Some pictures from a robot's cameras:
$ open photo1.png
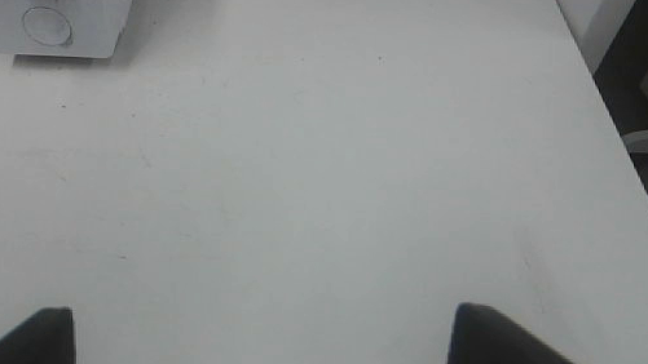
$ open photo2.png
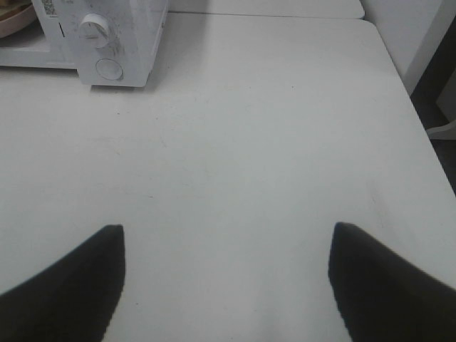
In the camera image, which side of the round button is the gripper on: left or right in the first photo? right
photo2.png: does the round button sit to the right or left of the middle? left
